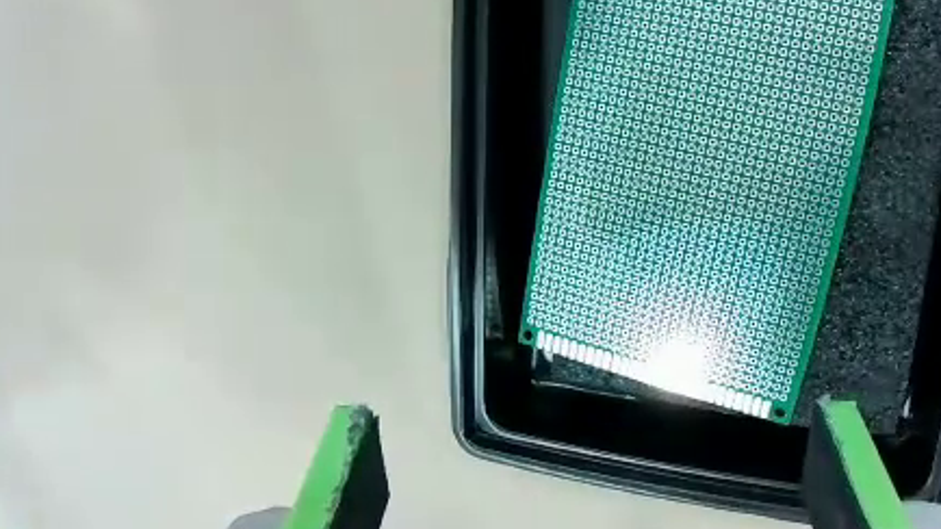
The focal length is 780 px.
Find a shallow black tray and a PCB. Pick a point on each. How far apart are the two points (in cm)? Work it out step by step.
Shallow black tray: pixel (484, 100), depth ≈ 19.5 cm
PCB: pixel (716, 163), depth ≈ 19.6 cm
Difference across the image ≈ 6.1 cm
Depth difference = 19.6 − 19.5 = 0.1 cm
Distance = √(difference across the image² + depth difference²) = √(6.1² + 0.1²) = 6.1 cm
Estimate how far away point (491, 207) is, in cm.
20.4
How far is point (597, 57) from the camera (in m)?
0.201
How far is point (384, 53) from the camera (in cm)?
23.2
